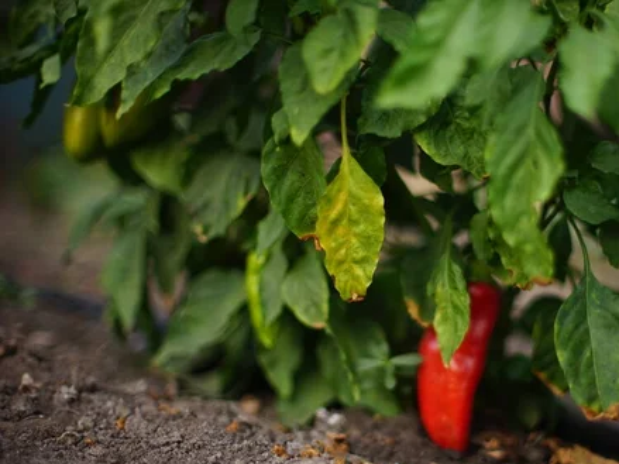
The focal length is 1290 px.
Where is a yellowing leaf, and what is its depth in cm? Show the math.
Location: (351, 226)
Endpoints: (343, 105), (353, 301)
Span in the image = sqrt((353 - 343)**2 + (301 - 105)**2) = 196 px
True span ~ 12.4 cm
Distance = focal length * true span / span in the image = 1290 * 12.4 / 196 = 81.6 cm
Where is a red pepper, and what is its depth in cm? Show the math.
Location: (458, 375)
Endpoints: (434, 442), (484, 284)
Span in the image = sqrt((484 - 434)**2 + (442 - 284)**2) = 166 px
True span ~ 12.0 cm
Distance = focal length * true span / span in the image = 1290 * 12.0 / 166 = 93.3 cm
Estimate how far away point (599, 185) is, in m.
0.830
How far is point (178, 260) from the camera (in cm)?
106.1
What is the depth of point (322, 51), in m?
0.729
